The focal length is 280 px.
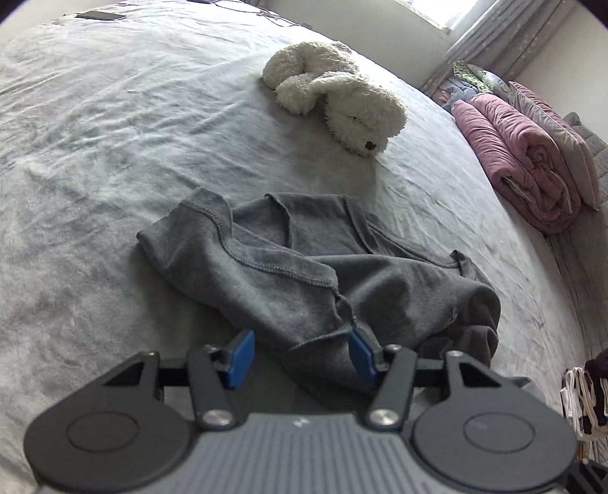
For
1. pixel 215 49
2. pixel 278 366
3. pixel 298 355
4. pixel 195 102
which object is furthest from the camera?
pixel 215 49

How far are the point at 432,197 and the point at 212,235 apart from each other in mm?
429

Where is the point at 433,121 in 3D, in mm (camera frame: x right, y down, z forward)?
(499, -552, 880)

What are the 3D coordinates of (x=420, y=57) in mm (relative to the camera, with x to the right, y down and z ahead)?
(969, -1692, 1672)

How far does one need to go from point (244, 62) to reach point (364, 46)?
1.993 m

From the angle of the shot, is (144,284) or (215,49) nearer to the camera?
(144,284)

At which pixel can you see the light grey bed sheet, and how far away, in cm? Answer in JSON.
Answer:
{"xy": [94, 152], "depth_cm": 20.9}

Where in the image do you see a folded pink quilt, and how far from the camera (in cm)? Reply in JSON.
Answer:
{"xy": [528, 160], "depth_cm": 72.7}

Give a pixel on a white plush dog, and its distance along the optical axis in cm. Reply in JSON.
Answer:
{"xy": [341, 95], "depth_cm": 35.9}

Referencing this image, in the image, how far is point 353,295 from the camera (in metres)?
0.221

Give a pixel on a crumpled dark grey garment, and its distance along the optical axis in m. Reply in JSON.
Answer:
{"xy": [304, 273], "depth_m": 0.194}

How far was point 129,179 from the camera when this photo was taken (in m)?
0.214

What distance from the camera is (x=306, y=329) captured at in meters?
0.177

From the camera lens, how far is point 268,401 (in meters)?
0.179

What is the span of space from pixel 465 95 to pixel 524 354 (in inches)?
68.64

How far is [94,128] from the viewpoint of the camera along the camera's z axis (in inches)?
8.79

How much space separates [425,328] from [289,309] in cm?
12.7

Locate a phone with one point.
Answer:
(100,16)

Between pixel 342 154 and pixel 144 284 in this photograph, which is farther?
pixel 342 154

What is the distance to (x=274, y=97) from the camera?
407 mm

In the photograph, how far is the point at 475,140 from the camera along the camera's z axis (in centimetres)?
91.4

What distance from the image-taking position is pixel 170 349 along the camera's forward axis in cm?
16.8
